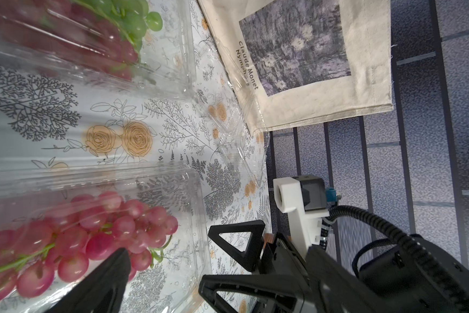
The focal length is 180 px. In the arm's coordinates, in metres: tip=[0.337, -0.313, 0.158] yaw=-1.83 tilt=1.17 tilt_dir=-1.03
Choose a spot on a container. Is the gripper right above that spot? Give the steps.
Container: at (17, 211)
Going straight down, the gripper lands at: (87, 232)
Error right in the picture ≈ -0.049 m
Error up in the picture ≈ 0.019 m
Picture right, in the arm's axes = (cos(yaw), sin(yaw)) = (cos(-1.83), sin(-1.83)) = (-0.256, -0.967)
Picture up, in the arm's axes = (-sin(yaw), cos(yaw)) = (0.967, -0.256)
Move = error right · picture right + error up · picture up = -0.049 · (-0.256, -0.967) + 0.019 · (0.967, -0.256) = (0.031, 0.043) m
Goal = tip + move = (0.337, -0.313) + (0.031, 0.043) = (0.368, -0.270) m
Distance to move = √(0.031² + 0.043²) = 0.053 m
Lined up (within 0.02 m)? 0.053 ≥ 0.02, so no
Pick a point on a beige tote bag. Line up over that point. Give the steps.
Beige tote bag: at (303, 44)
Going straight down, the gripper lands at: (87, 232)
Error right in the picture ≈ 0.222 m
Error up in the picture ≈ 0.278 m
Picture right, in the arm's axes = (cos(yaw), sin(yaw)) = (cos(-1.83), sin(-1.83)) = (-0.256, -0.967)
Picture up, in the arm's axes = (-sin(yaw), cos(yaw)) = (0.967, -0.256)
Move = error right · picture right + error up · picture up = 0.222 · (-0.256, -0.967) + 0.278 · (0.967, -0.256) = (0.212, -0.286) m
Goal = tip + move = (0.337, -0.313) + (0.212, -0.286) = (0.549, -0.599) m
Distance to move = √(0.212² + (-0.286)²) = 0.356 m
Lined up before the move (within 0.02 m)? 0.356 ≥ 0.02, so no
